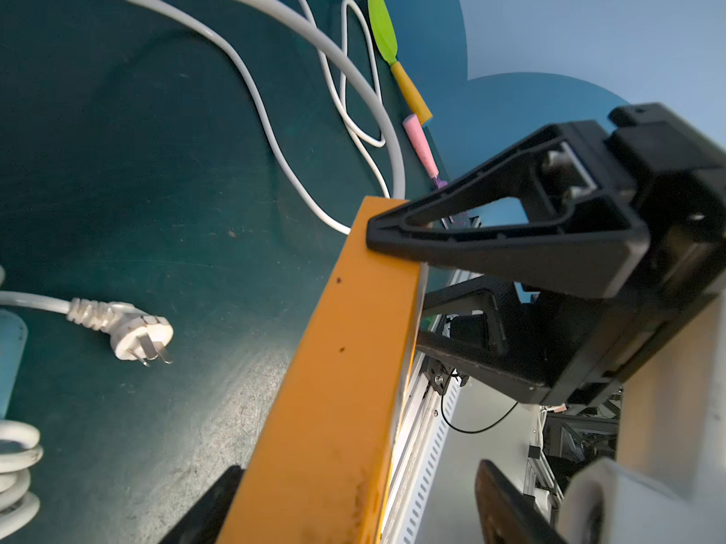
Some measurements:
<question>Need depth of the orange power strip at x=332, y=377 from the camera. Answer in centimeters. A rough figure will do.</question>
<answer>9 centimeters</answer>
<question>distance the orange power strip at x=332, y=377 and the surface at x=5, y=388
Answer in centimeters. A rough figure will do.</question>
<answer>15 centimeters</answer>
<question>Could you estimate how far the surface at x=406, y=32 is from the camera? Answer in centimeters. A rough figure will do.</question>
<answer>55 centimeters</answer>
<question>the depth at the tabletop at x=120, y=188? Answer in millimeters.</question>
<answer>220 millimeters</answer>
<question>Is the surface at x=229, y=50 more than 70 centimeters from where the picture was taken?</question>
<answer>no</answer>
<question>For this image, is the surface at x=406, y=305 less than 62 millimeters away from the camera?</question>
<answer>no</answer>
